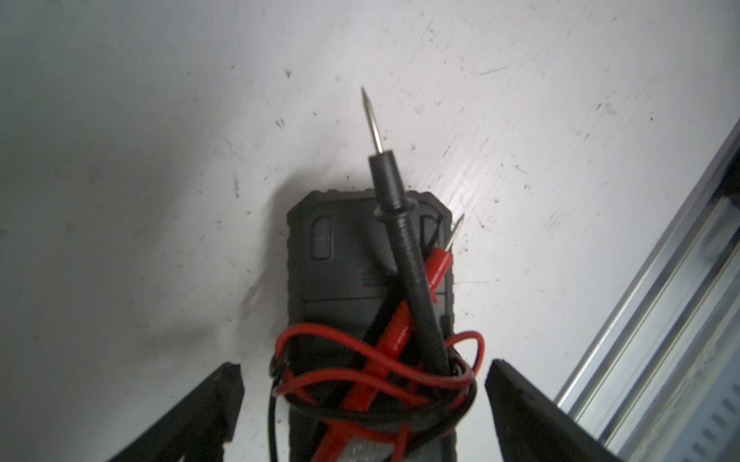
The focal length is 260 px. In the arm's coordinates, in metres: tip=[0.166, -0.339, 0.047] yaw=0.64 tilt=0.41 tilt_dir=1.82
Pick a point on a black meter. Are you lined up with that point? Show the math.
Black meter: pixel (332, 260)
Going straight down, the gripper lands at: (365, 372)
Offset right in the image ≈ -0.011 m
Offset up in the image ≈ 0.039 m
Image right, in the arm's axes = (cos(yaw), sin(yaw)) = (cos(0.64), sin(0.64)) = (0.802, 0.597)
Image up, in the arm's axes = (-sin(yaw), cos(yaw)) = (-0.597, 0.802)
Move = offset right * image right + offset up * image up = -0.011 * (0.802, 0.597) + 0.039 * (-0.597, 0.802) = (-0.032, 0.025) m
Goal = tip + move = (0.166, -0.339) + (-0.032, 0.025) = (0.134, -0.314) m
Distance to move = sqrt((-0.032)^2 + 0.025^2) = 0.041 m
Lined up (within 0.02 m)? 0.041 >= 0.02, so no
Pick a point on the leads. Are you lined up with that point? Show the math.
Leads: pixel (304, 331)
Going straight down, the gripper lands at: (365, 372)
Offset right in the image ≈ -0.021 m
Offset up in the image ≈ 0.019 m
Image right, in the arm's axes = (cos(yaw), sin(yaw)) = (cos(0.64), sin(0.64)) = (0.802, 0.597)
Image up, in the arm's axes = (-sin(yaw), cos(yaw)) = (-0.597, 0.802)
Move = offset right * image right + offset up * image up = -0.021 * (0.802, 0.597) + 0.019 * (-0.597, 0.802) = (-0.028, 0.003) m
Goal = tip + move = (0.166, -0.339) + (-0.028, 0.003) = (0.138, -0.336) m
Distance to move = sqrt((-0.028)^2 + 0.003^2) = 0.028 m
Lined up (within 0.02 m)? 0.028 >= 0.02, so no
